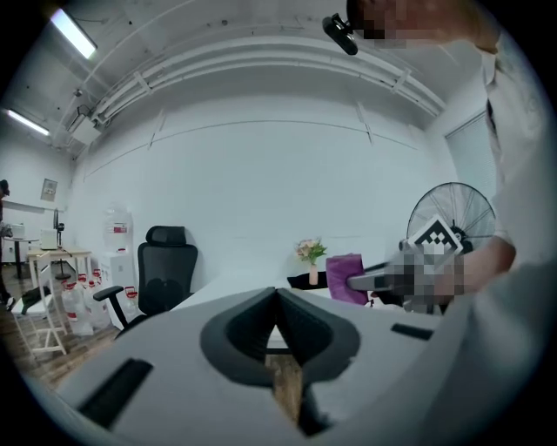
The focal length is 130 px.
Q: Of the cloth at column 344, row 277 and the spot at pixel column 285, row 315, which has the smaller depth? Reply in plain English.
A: The nearer to the camera, of the cloth at column 344, row 277 and the spot at pixel column 285, row 315, is the spot at pixel column 285, row 315.
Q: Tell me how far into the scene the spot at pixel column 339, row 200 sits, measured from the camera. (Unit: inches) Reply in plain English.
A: The range from the camera to the spot at pixel column 339, row 200 is 40 inches.
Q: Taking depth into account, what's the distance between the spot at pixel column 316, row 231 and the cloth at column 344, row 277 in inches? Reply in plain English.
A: Between the spot at pixel column 316, row 231 and the cloth at column 344, row 277, the distance is 31 inches.
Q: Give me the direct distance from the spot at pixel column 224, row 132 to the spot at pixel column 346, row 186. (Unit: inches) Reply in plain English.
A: A straight line from the spot at pixel column 224, row 132 to the spot at pixel column 346, row 186 would be 48 inches long.
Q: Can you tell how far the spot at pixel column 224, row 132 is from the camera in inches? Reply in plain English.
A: The camera's distance to the spot at pixel column 224, row 132 comes out to 42 inches.
